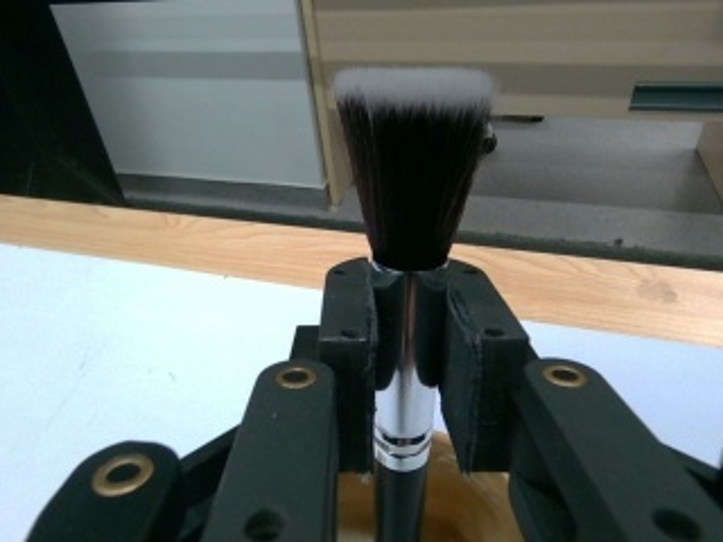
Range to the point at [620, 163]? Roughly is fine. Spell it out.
One hundred sixty-eight centimetres
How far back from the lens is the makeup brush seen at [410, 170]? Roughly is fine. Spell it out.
Eight centimetres
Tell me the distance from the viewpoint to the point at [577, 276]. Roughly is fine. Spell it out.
Thirty-five centimetres
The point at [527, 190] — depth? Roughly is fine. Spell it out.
One hundred fifty-nine centimetres
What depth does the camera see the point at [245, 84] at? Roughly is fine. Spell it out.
One hundred forty-one centimetres
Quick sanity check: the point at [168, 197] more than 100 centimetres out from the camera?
Yes
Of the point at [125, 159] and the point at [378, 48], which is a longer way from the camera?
The point at [125, 159]
